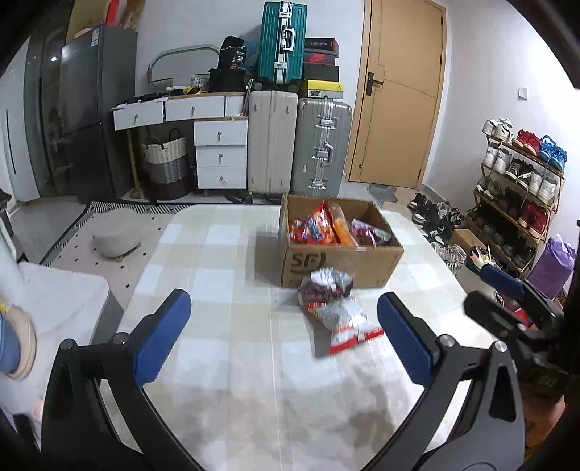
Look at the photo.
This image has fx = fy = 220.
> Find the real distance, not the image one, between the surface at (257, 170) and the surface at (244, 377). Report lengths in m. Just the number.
1.654
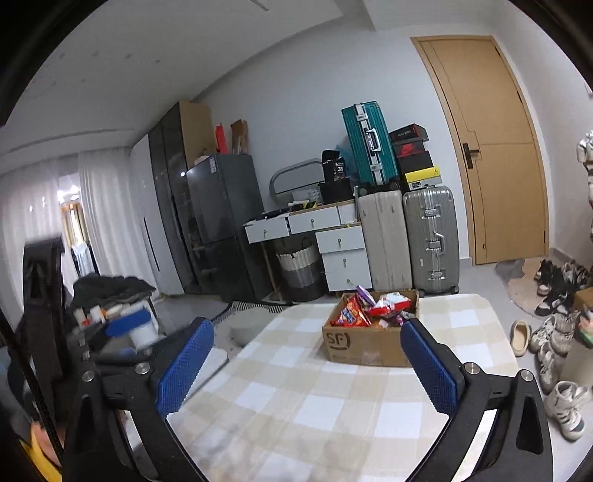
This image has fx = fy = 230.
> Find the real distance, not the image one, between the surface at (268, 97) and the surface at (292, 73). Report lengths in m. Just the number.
0.428
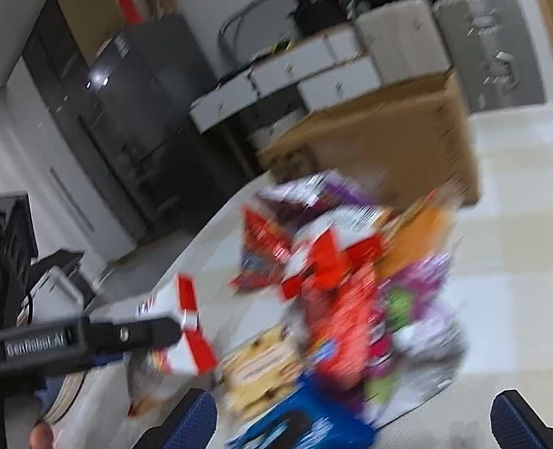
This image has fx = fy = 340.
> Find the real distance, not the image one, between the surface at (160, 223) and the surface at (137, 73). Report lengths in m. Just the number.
1.345
